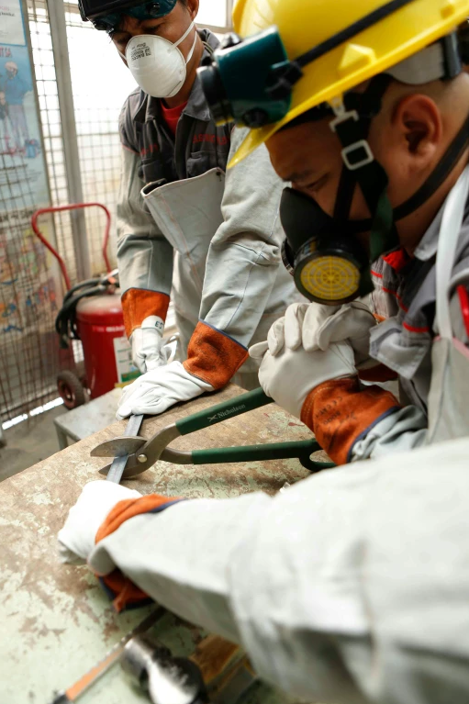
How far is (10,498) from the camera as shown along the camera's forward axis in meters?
0.99

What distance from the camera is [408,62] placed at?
645mm

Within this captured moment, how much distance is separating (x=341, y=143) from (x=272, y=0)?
0.74 ft

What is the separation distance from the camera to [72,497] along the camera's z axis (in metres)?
0.99

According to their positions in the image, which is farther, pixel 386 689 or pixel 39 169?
pixel 39 169

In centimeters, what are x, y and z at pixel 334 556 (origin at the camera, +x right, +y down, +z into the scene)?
(9, 18, 40)

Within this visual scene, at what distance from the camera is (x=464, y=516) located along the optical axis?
36 centimetres

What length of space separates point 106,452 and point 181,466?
0.18 m

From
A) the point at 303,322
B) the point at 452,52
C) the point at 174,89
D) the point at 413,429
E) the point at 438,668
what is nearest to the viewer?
the point at 438,668

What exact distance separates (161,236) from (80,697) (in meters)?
1.43

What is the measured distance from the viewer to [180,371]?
52.0 inches

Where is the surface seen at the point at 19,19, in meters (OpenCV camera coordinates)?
(-1.01, -1.56, 2.18)

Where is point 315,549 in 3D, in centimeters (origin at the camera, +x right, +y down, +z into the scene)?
(7, 17, 41)

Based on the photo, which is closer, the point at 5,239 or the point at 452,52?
the point at 452,52

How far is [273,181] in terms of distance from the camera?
126cm

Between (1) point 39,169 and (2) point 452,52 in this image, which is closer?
(2) point 452,52

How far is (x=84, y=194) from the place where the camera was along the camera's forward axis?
9.10 feet

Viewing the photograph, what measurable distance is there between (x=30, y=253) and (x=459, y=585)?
2.68m

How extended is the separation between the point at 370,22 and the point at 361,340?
22.0 inches

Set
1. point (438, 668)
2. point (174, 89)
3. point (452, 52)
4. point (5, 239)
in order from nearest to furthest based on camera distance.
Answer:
point (438, 668) < point (452, 52) < point (174, 89) < point (5, 239)

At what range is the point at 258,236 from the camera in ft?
4.33

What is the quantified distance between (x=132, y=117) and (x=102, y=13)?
39cm

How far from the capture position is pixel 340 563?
39 cm
